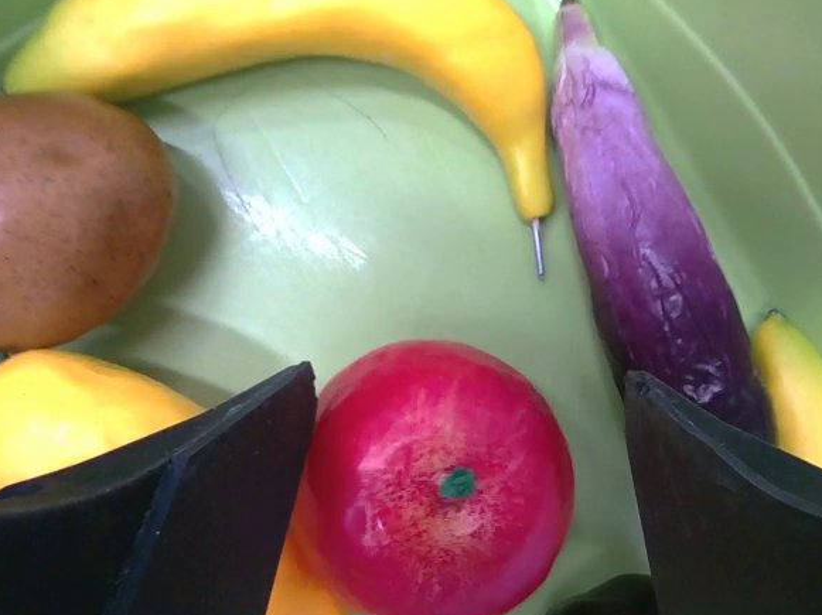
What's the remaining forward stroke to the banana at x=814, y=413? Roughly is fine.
approx. 0.02 meters

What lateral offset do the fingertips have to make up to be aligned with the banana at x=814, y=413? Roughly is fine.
right 0.11 meters

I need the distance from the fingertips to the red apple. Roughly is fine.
approx. 0.03 meters

